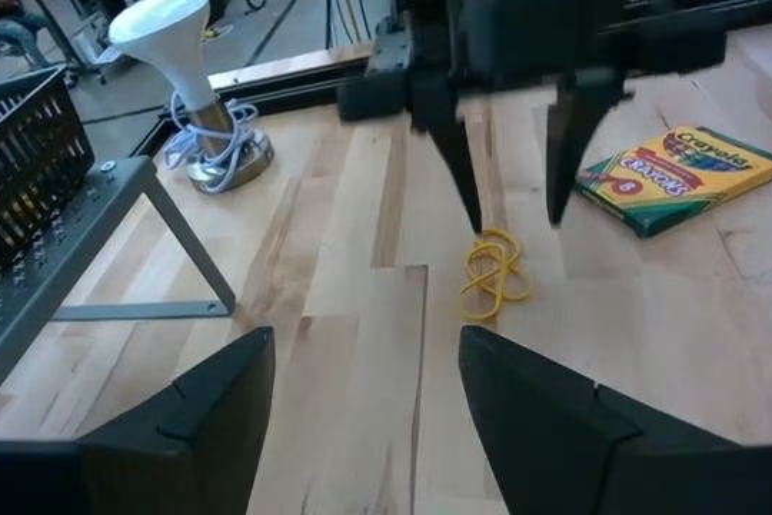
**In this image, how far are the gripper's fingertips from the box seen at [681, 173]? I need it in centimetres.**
roughly 31.2 cm

